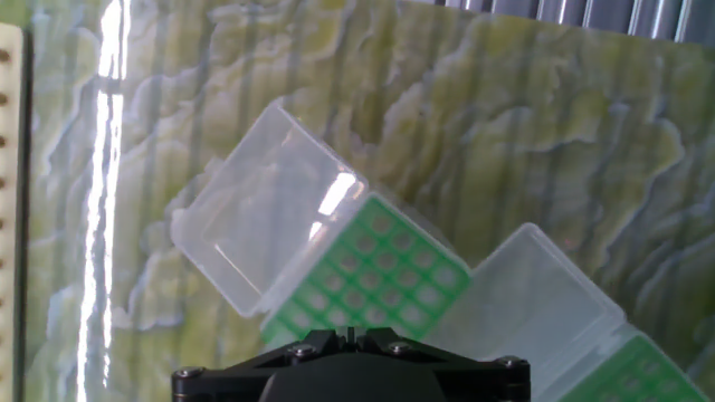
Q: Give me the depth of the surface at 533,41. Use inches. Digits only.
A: 16.9
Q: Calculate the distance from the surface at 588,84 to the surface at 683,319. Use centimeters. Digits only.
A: 22.9
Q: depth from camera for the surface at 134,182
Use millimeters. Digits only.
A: 463
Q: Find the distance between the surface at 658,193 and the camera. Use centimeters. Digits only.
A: 44.1
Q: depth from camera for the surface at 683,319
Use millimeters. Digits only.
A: 455
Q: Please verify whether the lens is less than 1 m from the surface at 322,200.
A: yes
